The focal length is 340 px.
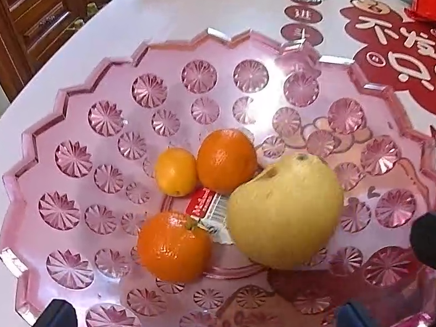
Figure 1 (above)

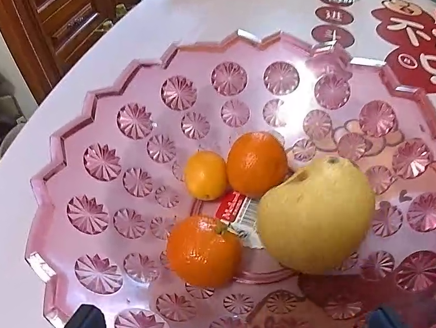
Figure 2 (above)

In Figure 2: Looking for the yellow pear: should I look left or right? Right
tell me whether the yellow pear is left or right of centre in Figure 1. Right
